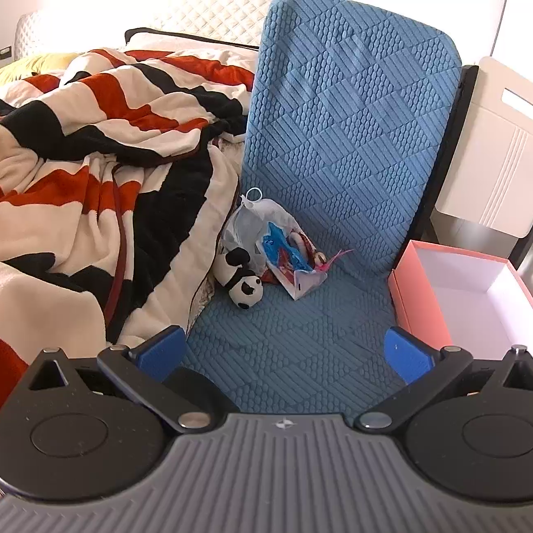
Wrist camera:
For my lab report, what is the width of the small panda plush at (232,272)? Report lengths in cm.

5.9 cm

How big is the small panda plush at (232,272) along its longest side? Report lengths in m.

0.103 m

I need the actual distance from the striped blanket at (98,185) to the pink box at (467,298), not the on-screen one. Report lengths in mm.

804 mm

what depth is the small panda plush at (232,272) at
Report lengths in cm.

53.2 cm

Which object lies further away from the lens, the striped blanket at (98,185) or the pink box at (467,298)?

the pink box

